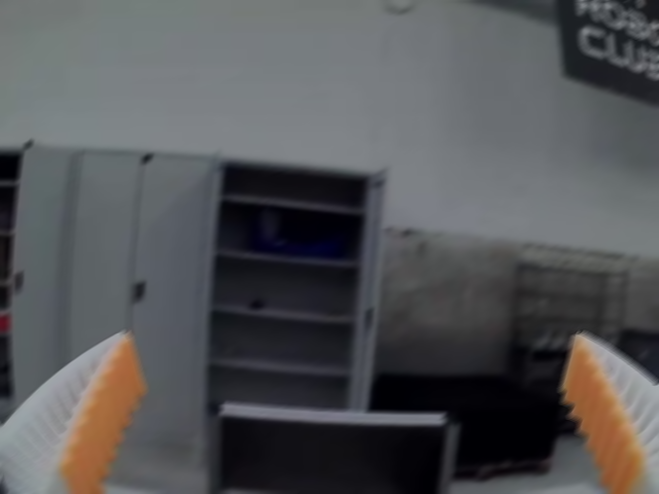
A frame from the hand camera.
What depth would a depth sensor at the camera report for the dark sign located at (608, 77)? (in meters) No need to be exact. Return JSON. {"value_m": 3.5}
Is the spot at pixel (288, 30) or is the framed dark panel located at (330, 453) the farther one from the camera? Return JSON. {"value": "spot at pixel (288, 30)"}
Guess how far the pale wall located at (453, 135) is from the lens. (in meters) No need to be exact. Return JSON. {"value_m": 4.0}
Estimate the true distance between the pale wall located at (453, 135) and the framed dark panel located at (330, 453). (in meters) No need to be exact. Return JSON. {"value_m": 2.8}
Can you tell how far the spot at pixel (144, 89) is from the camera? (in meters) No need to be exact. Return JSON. {"value_m": 3.4}
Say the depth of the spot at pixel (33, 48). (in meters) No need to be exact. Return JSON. {"value_m": 3.2}
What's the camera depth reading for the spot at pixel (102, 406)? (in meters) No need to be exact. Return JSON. {"value_m": 0.1}
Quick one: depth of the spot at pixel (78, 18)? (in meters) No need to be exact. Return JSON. {"value_m": 3.2}
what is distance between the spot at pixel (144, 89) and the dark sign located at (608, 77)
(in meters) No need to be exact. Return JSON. {"value_m": 3.2}
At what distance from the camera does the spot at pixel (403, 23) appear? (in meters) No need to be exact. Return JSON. {"value_m": 3.9}
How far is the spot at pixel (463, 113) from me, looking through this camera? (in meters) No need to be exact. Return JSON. {"value_m": 4.0}
